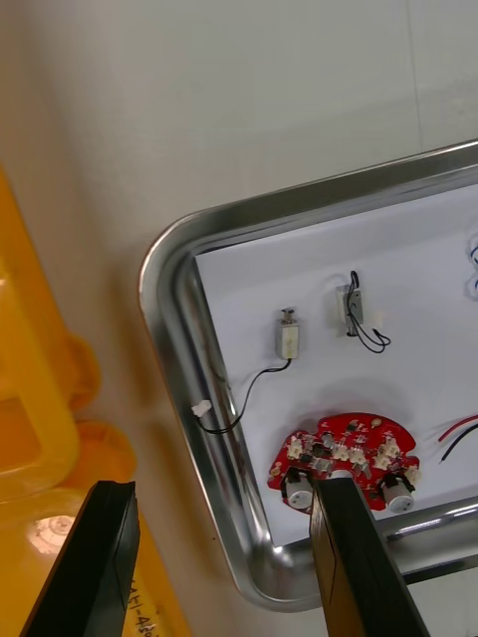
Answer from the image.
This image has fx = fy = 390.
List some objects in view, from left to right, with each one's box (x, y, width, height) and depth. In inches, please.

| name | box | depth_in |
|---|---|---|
| yellow plastic bin | [0, 422, 190, 215] | 10.0 |
| yellow plastic bin | [0, 171, 100, 331] | 6.0 |
| metal tray | [139, 141, 339, 471] | 10.2 |
| small motor with wire | [191, 308, 109, 127] | 8.4 |
| black wire | [195, 358, 97, 77] | 9.0 |
| white paper sheet | [198, 186, 280, 359] | 8.7 |
| red circuit board | [268, 413, 151, 98] | 9.3 |
| small motor with wire | [336, 271, 55, 82] | 8.7 |
| black wire | [346, 271, 45, 82] | 9.1 |

